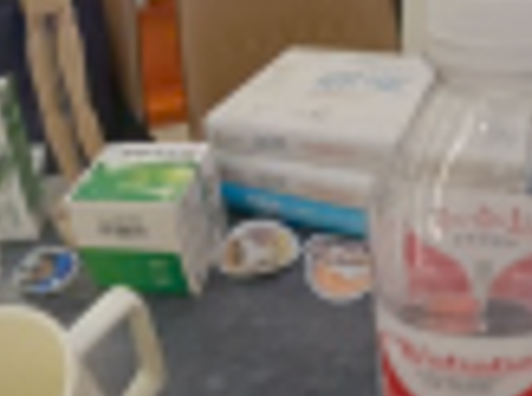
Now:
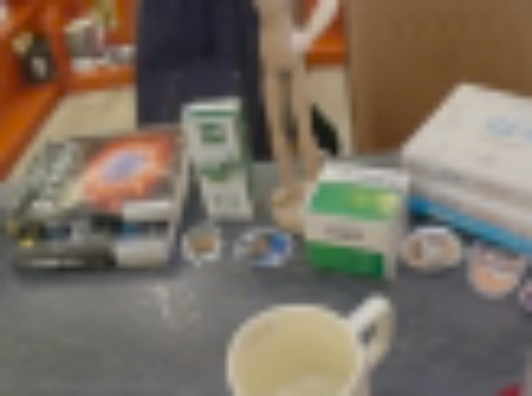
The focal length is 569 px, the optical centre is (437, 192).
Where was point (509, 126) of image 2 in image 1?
[348, 77]
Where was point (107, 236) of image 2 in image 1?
out of view
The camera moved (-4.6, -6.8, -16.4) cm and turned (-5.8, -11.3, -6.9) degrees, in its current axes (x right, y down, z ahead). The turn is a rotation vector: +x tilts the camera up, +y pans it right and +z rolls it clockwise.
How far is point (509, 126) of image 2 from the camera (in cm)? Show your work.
Match in image 1: (348, 77)
Lens distortion: small
Corrected for the turn = (348, 77) rotated by (5.8, 11.3, 6.9) degrees = (478, 14)
Parallax in y = 14 - 126 = -112 px
Pixels from centre = 14 - 192 = -178 px
Depth = (focal length * move down - pixels from centre * move ahead) / parallax = (569 * (-6.8) - (-178) * (-16.4)) / (-112) = (-3869.2 - 2919.2) / (-112) = -6788.4 / (-112) = 60.6 cm
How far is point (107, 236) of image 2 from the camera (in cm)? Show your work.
Match in image 1: out of view, so can't triangulate
Estimated depth ≈ 53.8 cm
